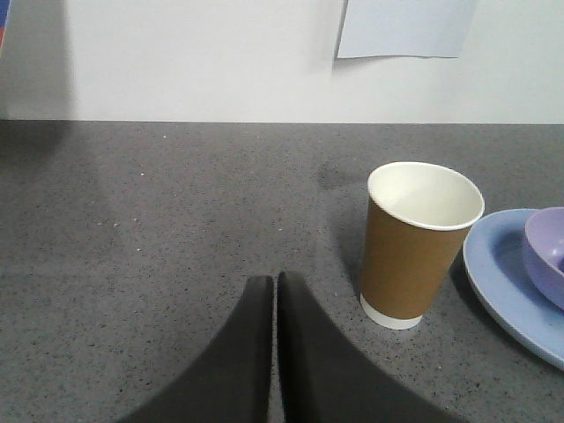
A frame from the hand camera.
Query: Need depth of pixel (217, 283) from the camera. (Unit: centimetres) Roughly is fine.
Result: 42 cm
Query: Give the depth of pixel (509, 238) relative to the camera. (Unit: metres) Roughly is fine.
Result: 0.48 m
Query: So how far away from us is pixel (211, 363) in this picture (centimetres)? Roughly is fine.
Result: 8 cm
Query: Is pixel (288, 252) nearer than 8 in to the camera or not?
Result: no
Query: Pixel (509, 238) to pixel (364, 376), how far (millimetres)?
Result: 474 mm
